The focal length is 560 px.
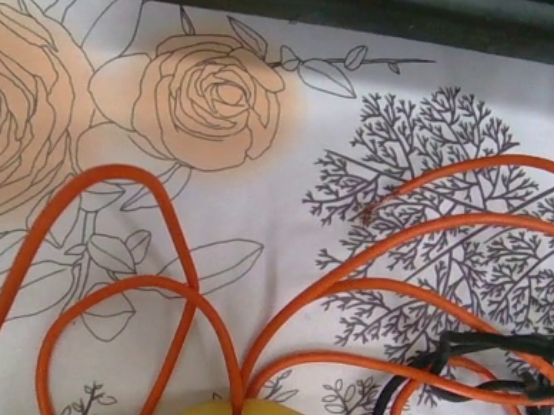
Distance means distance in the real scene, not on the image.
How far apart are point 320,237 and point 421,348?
28 millimetres

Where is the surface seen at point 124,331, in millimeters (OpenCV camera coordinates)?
(-26, 21, 92)

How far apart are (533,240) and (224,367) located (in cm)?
6.6

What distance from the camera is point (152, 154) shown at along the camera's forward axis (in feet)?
0.32

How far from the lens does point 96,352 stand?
90mm

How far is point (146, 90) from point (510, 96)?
73 mm

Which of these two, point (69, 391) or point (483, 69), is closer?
point (69, 391)

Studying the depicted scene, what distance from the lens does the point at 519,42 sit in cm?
8.5

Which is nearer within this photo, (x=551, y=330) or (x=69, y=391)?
(x=69, y=391)

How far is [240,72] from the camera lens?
0.10 meters

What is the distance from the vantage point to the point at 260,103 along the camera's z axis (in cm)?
10.4

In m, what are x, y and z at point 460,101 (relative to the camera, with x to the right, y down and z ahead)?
(0.036, -0.021, 0.115)

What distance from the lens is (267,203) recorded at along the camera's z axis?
0.10 metres

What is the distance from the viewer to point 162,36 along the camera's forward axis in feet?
0.33

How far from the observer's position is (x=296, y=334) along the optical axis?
10.0cm

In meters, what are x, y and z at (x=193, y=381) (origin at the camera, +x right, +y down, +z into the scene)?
(-0.014, 0.030, 0.094)

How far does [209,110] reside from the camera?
0.332 ft

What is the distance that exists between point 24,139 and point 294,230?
50mm

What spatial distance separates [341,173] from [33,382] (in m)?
0.07

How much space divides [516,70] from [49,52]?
9.2 centimetres

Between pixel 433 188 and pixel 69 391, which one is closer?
pixel 69 391
